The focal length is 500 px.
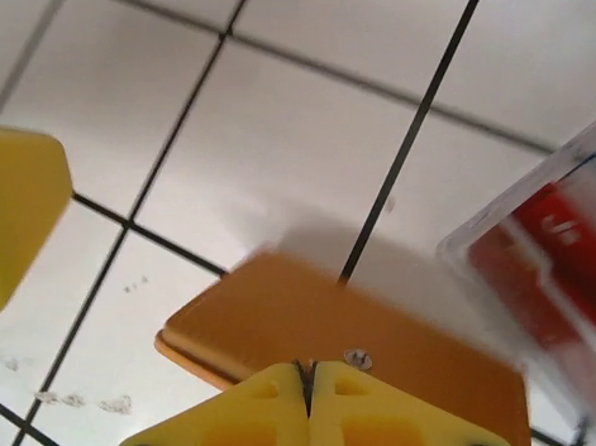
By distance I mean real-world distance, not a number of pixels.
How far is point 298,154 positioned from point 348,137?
0.076 ft

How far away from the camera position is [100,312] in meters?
0.224

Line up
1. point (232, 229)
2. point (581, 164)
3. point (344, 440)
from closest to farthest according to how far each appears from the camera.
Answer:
point (344, 440) → point (581, 164) → point (232, 229)

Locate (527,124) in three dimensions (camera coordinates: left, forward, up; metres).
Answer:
(-0.092, 0.198, 0.040)

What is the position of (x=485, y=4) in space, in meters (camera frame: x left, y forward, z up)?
(-0.080, 0.210, 0.094)

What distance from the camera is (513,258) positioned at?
0.164 m

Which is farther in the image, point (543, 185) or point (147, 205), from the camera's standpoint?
point (147, 205)

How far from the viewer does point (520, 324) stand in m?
0.177

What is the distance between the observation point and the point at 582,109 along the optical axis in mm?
195

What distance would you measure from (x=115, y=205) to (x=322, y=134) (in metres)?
0.101

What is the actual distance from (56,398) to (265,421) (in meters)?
0.190

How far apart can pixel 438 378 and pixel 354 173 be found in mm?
89

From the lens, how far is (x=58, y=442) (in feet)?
0.717

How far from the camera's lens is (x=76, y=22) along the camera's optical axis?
0.836 feet

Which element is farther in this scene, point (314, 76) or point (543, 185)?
point (314, 76)

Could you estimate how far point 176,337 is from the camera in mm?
138

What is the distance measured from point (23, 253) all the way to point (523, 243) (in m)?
0.138

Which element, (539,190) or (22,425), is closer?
(539,190)

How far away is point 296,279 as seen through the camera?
0.627 ft

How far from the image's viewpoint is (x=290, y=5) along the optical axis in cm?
23.0

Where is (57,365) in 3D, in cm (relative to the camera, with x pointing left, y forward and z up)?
(10.8, 22.5, -6.4)

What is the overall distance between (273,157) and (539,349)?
0.128 meters

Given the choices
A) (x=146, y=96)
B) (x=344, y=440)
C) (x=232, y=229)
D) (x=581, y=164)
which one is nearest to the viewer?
(x=344, y=440)
